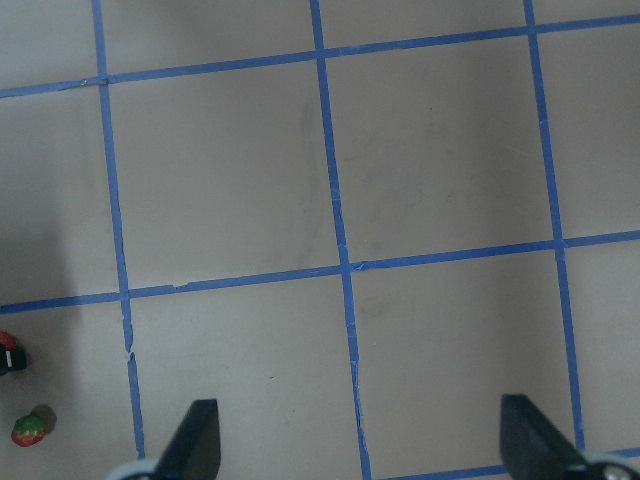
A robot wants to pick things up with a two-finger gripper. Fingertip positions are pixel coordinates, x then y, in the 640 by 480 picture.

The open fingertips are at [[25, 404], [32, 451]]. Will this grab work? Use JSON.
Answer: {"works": true}

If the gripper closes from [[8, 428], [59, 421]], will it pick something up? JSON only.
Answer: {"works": true}

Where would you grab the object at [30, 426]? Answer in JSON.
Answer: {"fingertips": [[21, 406], [47, 447]]}

